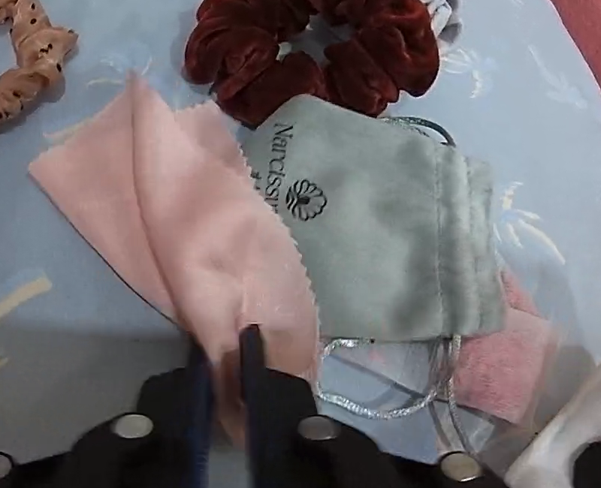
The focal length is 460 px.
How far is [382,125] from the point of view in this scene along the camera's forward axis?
14.8cm

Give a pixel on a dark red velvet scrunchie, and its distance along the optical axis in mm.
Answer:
(312, 31), 151 mm

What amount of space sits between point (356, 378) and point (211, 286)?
0.172ft

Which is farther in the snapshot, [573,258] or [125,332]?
[573,258]

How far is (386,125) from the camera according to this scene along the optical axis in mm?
148

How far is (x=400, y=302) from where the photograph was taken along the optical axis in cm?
13.0

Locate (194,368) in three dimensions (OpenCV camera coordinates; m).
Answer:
(-0.023, 0.028, 0.100)

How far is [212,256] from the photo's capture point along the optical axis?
0.12 metres

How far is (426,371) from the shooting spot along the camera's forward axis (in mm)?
141

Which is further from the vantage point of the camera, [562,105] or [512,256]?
[562,105]

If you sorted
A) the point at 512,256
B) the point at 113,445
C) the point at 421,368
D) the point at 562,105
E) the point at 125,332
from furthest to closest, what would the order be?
1. the point at 562,105
2. the point at 512,256
3. the point at 421,368
4. the point at 125,332
5. the point at 113,445

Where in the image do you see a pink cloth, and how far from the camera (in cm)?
[176, 211], 12.1 cm

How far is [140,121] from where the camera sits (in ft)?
0.41

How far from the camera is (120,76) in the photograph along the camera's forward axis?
0.15 m

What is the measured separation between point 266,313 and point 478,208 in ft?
0.26

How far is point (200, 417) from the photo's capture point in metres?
0.09

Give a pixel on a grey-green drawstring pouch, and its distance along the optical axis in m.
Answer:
[379, 226], 0.138 m

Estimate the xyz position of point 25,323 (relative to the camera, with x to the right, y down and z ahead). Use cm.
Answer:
(-7.4, 2.3, 11.0)

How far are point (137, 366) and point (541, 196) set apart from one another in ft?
0.59

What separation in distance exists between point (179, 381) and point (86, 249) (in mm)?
53
